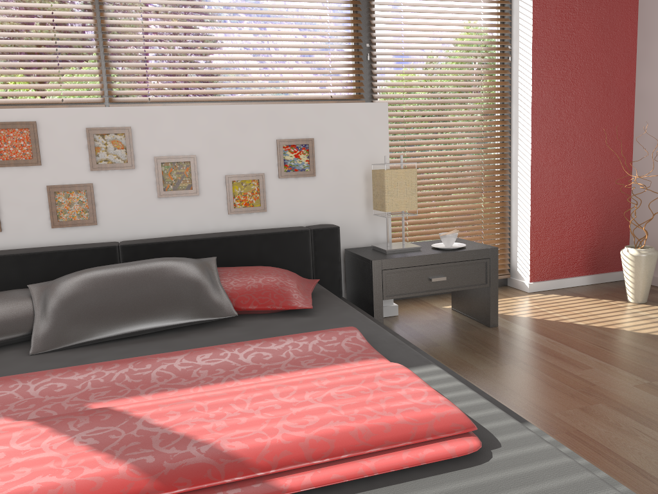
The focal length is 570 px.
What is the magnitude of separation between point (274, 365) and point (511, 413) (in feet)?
2.24

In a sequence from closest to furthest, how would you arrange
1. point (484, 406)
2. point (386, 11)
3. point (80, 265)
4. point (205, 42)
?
1. point (484, 406)
2. point (80, 265)
3. point (205, 42)
4. point (386, 11)

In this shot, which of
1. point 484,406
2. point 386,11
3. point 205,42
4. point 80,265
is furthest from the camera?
point 386,11

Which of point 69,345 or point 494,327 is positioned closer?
point 69,345

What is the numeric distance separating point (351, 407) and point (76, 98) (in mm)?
2377

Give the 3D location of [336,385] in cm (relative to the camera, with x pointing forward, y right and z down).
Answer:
(142, 2, 34)

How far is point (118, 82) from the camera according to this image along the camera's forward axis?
9.84ft

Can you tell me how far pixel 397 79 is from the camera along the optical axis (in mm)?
3394

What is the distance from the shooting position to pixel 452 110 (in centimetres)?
361

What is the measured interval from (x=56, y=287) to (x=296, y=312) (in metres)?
0.90

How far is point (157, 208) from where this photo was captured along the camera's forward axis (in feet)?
9.25

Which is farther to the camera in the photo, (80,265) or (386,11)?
(386,11)

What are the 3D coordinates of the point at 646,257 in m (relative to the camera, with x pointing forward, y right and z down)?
(3.21, 1.79, 0.06)

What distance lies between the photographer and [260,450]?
1.12 metres

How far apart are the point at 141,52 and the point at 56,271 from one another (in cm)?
121

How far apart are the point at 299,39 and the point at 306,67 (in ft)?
0.51

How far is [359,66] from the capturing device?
3.32m

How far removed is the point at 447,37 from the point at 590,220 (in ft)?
4.98

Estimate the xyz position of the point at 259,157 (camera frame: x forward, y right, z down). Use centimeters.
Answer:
(294, -36, -46)

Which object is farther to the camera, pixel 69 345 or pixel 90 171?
pixel 90 171

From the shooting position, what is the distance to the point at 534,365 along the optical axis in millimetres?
2448

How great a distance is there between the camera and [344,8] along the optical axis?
3.25 m

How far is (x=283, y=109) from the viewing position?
294 centimetres
